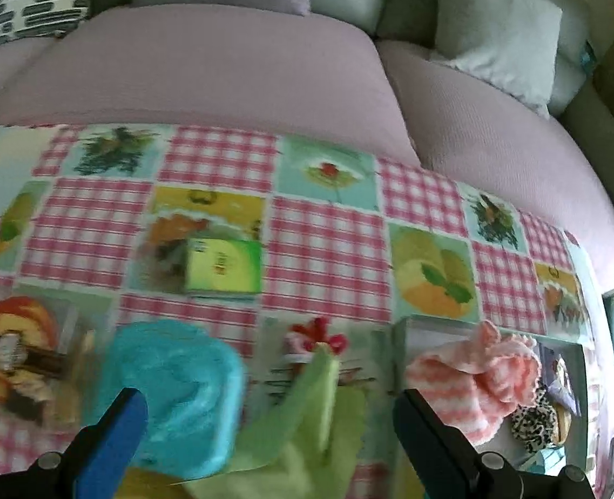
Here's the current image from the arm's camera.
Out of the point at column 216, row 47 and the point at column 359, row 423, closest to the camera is the point at column 359, row 423.
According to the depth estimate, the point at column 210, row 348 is 171 mm from the camera.
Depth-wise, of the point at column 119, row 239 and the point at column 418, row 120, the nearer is the point at column 119, row 239.
